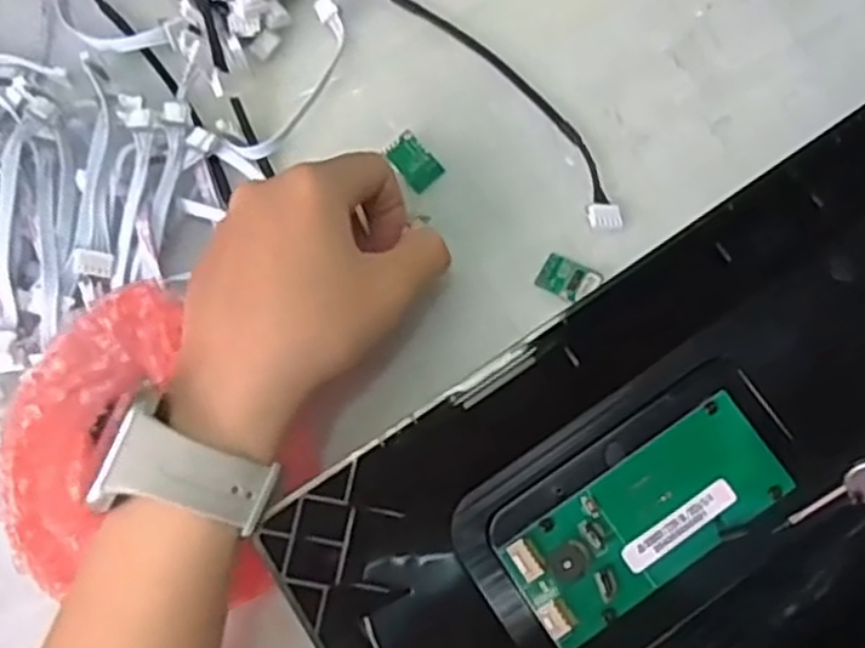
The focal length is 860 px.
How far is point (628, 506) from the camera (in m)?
0.326
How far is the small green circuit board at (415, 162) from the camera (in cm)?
38.5
